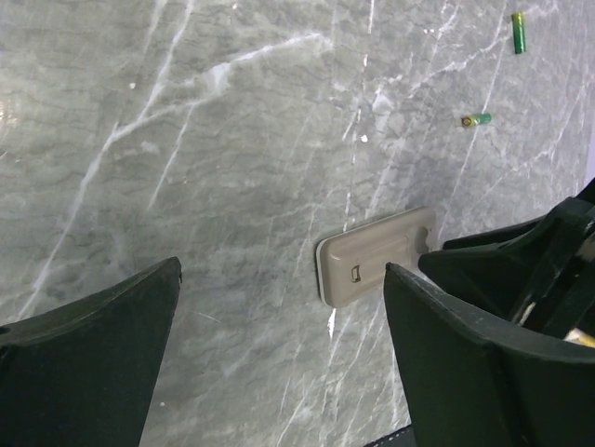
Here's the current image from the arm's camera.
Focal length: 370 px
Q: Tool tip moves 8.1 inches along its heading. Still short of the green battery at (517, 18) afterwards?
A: yes
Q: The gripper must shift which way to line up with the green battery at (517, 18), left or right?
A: right
